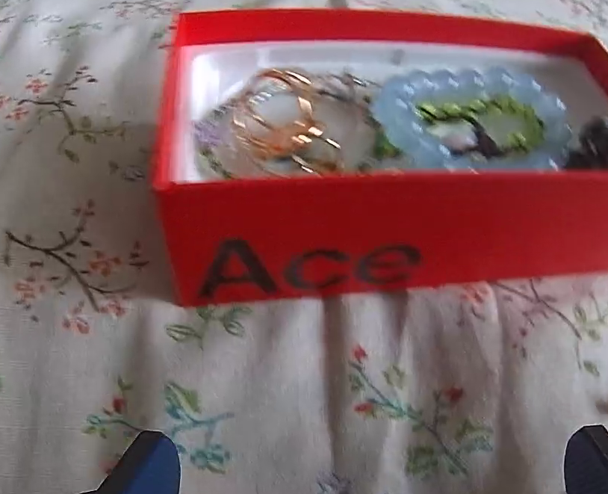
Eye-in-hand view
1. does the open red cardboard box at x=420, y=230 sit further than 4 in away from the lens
Yep
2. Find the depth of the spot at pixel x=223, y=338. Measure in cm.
17.2 cm
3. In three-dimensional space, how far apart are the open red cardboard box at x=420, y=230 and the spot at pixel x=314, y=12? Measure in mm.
96 mm
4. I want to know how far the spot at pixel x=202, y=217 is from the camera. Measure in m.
0.146 m
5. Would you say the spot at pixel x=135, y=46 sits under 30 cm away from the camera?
Yep
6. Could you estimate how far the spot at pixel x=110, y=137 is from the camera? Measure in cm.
21.9 cm
